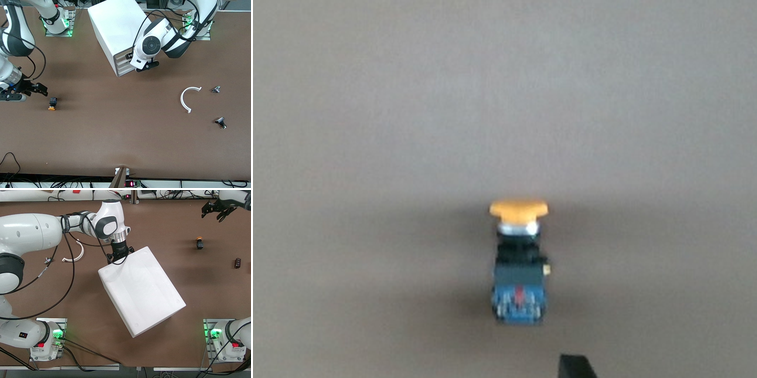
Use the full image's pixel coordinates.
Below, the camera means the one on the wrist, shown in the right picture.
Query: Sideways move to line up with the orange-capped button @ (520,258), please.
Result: From here, 6.6 cm right.
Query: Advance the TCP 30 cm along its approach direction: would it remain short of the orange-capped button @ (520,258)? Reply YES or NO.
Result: NO
